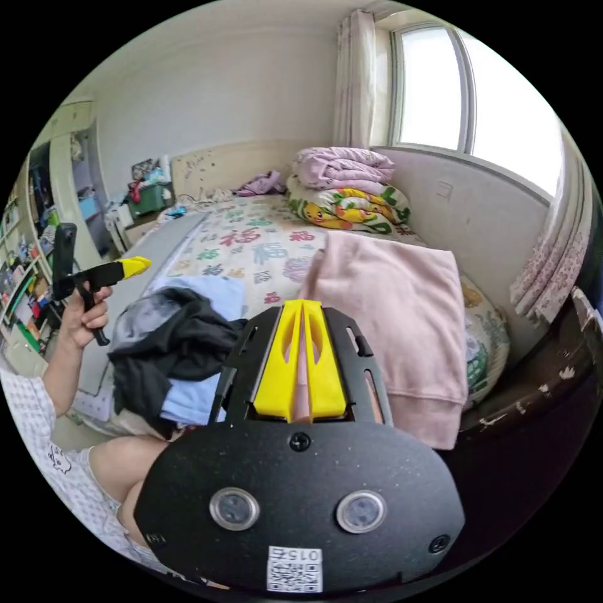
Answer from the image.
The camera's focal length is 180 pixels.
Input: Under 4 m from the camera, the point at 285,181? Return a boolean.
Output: True
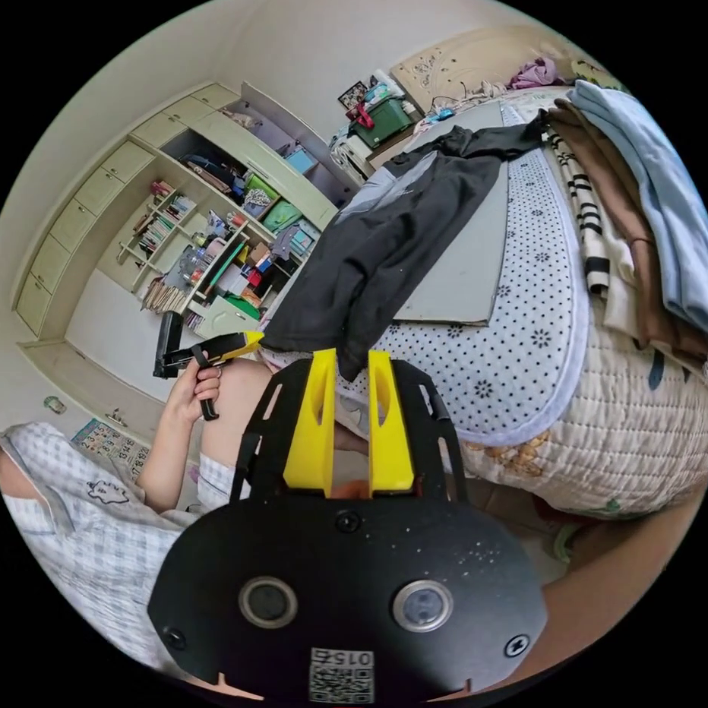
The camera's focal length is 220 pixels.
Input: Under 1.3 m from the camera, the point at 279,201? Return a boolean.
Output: False
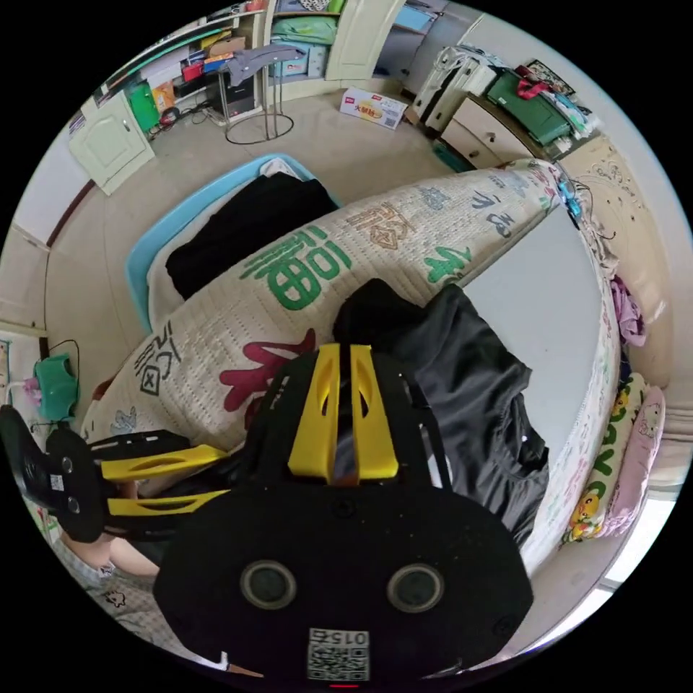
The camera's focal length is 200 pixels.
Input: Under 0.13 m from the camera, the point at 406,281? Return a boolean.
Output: False
